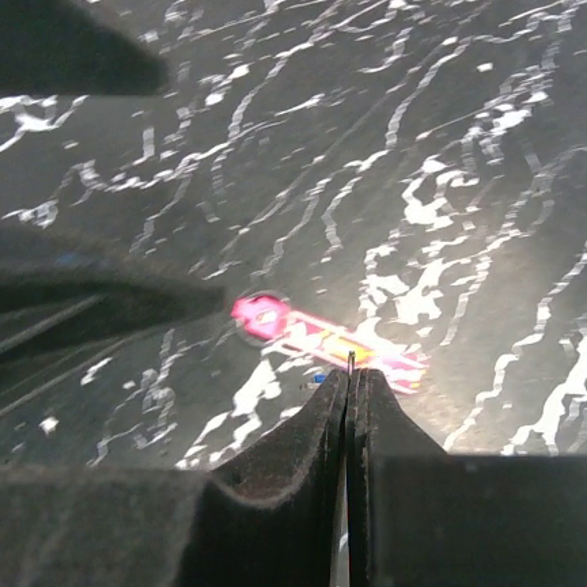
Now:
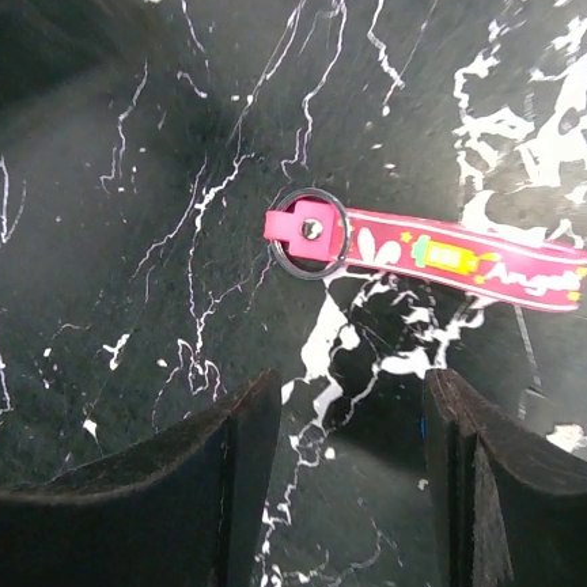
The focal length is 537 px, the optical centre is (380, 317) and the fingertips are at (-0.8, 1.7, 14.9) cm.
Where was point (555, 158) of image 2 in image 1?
[416, 309]
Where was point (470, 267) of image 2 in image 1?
[360, 357]
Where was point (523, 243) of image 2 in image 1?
[392, 351]
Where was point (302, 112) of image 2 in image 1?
[273, 247]
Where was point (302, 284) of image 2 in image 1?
[248, 350]
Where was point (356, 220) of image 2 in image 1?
[294, 317]
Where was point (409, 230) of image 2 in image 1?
[326, 329]
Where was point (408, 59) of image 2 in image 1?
[344, 235]
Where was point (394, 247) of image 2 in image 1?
[315, 338]
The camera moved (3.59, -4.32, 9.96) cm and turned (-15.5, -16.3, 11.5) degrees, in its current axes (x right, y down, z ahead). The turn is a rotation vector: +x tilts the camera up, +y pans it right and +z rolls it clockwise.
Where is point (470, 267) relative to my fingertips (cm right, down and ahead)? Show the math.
Match in image 1: (360, 357)
Lens distortion: small
Without the rotation = (360, 357) rotated by (15.5, 16.3, -11.5) degrees = (510, 197)
Shift in y = 197 - 267 = -70 px
Pixels from centre = 197 - 317 = -120 px
Depth = (focal length * move down - pixels from centre * move ahead) / shift = (537 * (-4.32) - (-120) * 9.96) / (-70) = (-2319.84 - (-1195.2)) / (-70) = -1124.64 / (-70) = 16.1 cm
Right of the camera = (x - centre x) * depth / focal length = (470 - 380) * 16.1 / 537 = 2.7 cm
Down from the camera = (y - centre y) * depth / focal length = (267 - 317) * 16.1 / 537 = -1.5 cm
Offset = (right, down, depth) - fingertips = (2.7, -1.5, 16.1) - (-0.8, 1.7, 14.9) = (3.5, -3.2, 1.2) cm
Between the fingers? no
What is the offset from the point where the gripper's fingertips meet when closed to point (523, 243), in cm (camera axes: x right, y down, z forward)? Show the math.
Match in image 1: (392, 351)
Lens distortion: small
Without the rotation = (392, 351) rotated by (15.5, 16.3, -11.5) degrees = (544, 182)
Shift in y = 182 - 243 = -61 px
Pixels from centre = 182 - 317 = -135 px
Depth = (focal length * move down - pixels from centre * move ahead) / shift = (537 * (-4.32) - (-135) * 9.96) / (-61) = (-2319.84 - (-1344.6)) / (-61) = -975.24 / (-61) = 16.0 cm
Right of the camera = (x - centre x) * depth / focal length = (523 - 380) * 16.0 / 537 = 4.3 cm
Down from the camera = (y - centre y) * depth / focal length = (243 - 317) * 16.0 / 537 = -2.2 cm
Offset = (right, down, depth) - fingertips = (4.3, -2.2, 16.0) - (-0.8, 1.7, 14.9) = (5.1, -3.9, 1.1) cm
Between the fingers? no
